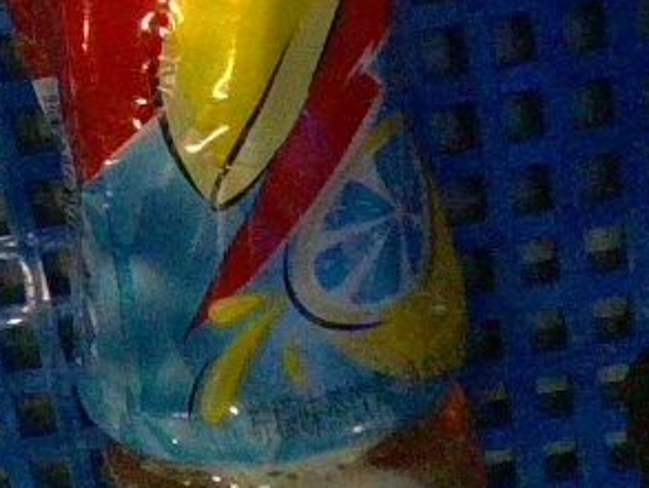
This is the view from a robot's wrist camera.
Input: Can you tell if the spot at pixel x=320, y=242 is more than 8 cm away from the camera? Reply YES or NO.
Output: YES
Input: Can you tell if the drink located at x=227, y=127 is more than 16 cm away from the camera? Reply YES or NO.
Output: NO
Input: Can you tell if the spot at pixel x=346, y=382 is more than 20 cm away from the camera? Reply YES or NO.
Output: NO
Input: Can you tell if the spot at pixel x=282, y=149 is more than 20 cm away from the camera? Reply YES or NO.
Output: NO
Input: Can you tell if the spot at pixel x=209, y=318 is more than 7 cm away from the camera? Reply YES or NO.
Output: YES
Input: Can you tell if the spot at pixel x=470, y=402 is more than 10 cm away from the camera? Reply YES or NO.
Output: YES
